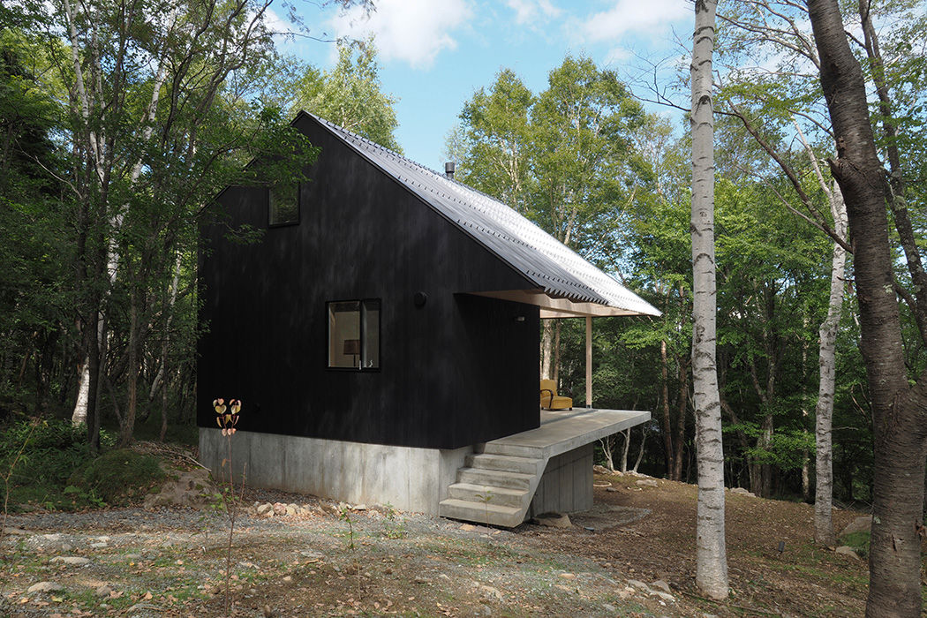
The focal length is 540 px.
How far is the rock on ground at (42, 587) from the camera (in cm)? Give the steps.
Edge pixels: (27, 589), (62, 587)
True span: about 22.2 cm
Apparent span = sqrt((62 - 27)^2 + (589 - 587)^2) = 35 px
Distance from the camera = focal length * true span / apparent span = 540 * 22.2 / 35 = 342.5 cm
